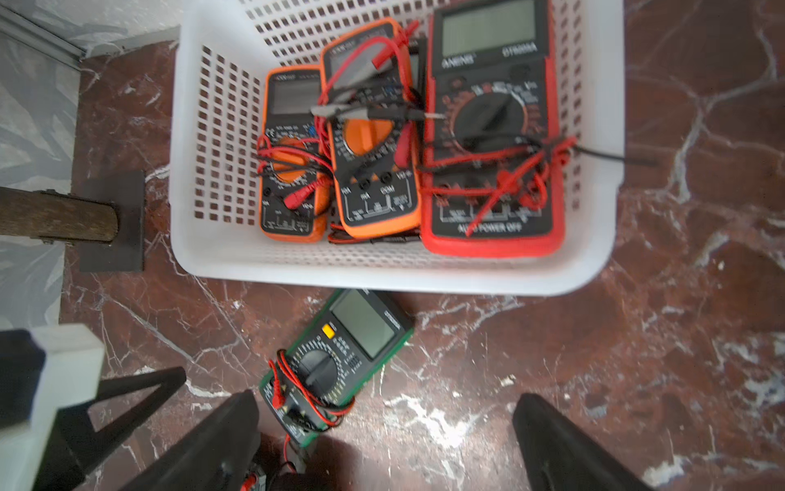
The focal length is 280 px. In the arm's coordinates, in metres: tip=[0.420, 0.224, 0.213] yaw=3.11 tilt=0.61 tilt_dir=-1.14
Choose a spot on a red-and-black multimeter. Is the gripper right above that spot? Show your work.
Red-and-black multimeter: pixel (492, 74)
Where the gripper would land: (442, 314)
Offset right in the picture ≈ 0.046 m
Offset up in the picture ≈ 0.170 m
Picture right, in the arm's axes = (cos(yaw), sin(yaw)) = (cos(3.11), sin(3.11)) = (-1.000, 0.032)
Picture up, in the arm's axes = (-sin(yaw), cos(yaw)) = (-0.032, -1.000)
Move = offset right × picture right + offset up × picture up = 0.046 × (-1.000, 0.032) + 0.170 × (-0.032, -1.000) = (-0.051, -0.169) m
Goal = tip + move = (0.420, 0.224) + (-0.051, -0.169) = (0.369, 0.055) m
Distance to move = √((-0.051)² + (-0.169)²) = 0.177 m
Lined up (within 0.02 m)? 0.177 ≥ 0.02, so no
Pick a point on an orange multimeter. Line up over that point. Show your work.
Orange multimeter: pixel (290, 174)
Where the gripper would land: (442, 314)
Offset right in the picture ≈ -0.151 m
Offset up in the picture ≈ 0.135 m
Picture right, in the arm's axes = (cos(yaw), sin(yaw)) = (cos(3.11), sin(3.11)) = (-1.000, 0.032)
Picture up, in the arm's axes = (-sin(yaw), cos(yaw)) = (-0.032, -1.000)
Move = offset right × picture right + offset up × picture up = -0.151 × (-1.000, 0.032) + 0.135 × (-0.032, -1.000) = (0.147, -0.140) m
Goal = tip + move = (0.420, 0.224) + (0.147, -0.140) = (0.567, 0.084) m
Distance to move = √(0.147² + (-0.140)²) = 0.203 m
Lined up before the move (within 0.02 m)? 0.203 ≥ 0.02, so no
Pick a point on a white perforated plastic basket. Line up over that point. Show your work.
White perforated plastic basket: pixel (241, 38)
Where the gripper would land: (442, 314)
Offset right in the picture ≈ -0.202 m
Offset up in the picture ≈ 0.272 m
Picture right, in the arm's axes = (cos(yaw), sin(yaw)) = (cos(3.11), sin(3.11)) = (-1.000, 0.032)
Picture up, in the arm's axes = (-sin(yaw), cos(yaw)) = (-0.032, -1.000)
Move = offset right × picture right + offset up × picture up = -0.202 × (-1.000, 0.032) + 0.272 × (-0.032, -1.000) = (0.193, -0.278) m
Goal = tip + move = (0.420, 0.224) + (0.193, -0.278) = (0.613, -0.054) m
Distance to move = √(0.193² + (-0.278)²) = 0.338 m
Lined up before the move (within 0.02 m)? 0.338 ≥ 0.02, so no
